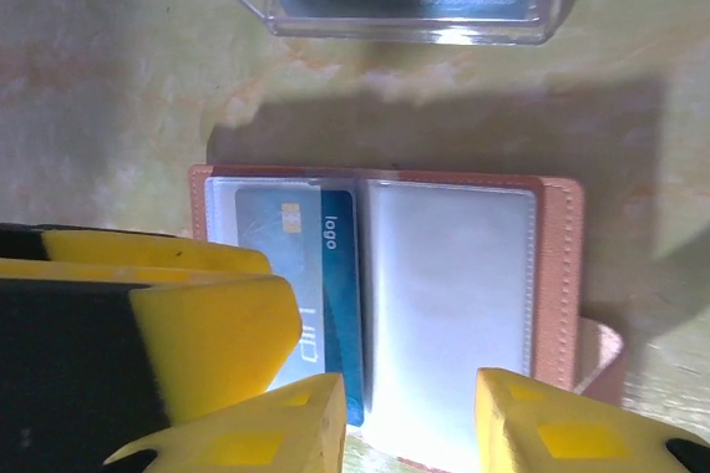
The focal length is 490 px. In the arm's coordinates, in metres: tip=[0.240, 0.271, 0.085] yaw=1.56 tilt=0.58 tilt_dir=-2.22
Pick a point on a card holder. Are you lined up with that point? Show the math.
Card holder: pixel (470, 257)
Going straight down, the gripper lands at: (497, 311)
Gap right in the image ≈ -0.008 m
Gap up in the image ≈ 0.016 m
Image right, in the arm's axes = (cos(yaw), sin(yaw)) = (cos(1.56), sin(1.56)) = (0.011, 1.000)
Image up, in the arm's axes = (-sin(yaw), cos(yaw)) = (-1.000, 0.011)
Move = gap right × image right + gap up × image up = -0.008 × (0.011, 1.000) + 0.016 × (-1.000, 0.011) = (-0.016, -0.008) m
Goal = tip + move = (0.240, 0.271) + (-0.016, -0.008) = (0.224, 0.263) m
Distance to move = √((-0.016)² + (-0.008)²) = 0.018 m
Lined up (within 0.02 m)? 0.018 < 0.02, so yes
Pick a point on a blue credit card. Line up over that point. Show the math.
Blue credit card: pixel (302, 223)
Going straight down, the gripper lands at: (497, 311)
Gap right in the image ≈ -0.070 m
Gap up in the image ≈ 0.023 m
Image right, in the arm's axes = (cos(yaw), sin(yaw)) = (cos(1.56), sin(1.56)) = (0.011, 1.000)
Image up, in the arm's axes = (-sin(yaw), cos(yaw)) = (-1.000, 0.011)
Move = gap right × image right + gap up × image up = -0.070 × (0.011, 1.000) + 0.023 × (-1.000, 0.011) = (-0.024, -0.070) m
Goal = tip + move = (0.240, 0.271) + (-0.024, -0.070) = (0.216, 0.201) m
Distance to move = √((-0.024)² + (-0.070)²) = 0.074 m
Already lined up (within 0.02 m)? 0.074 ≥ 0.02, so no
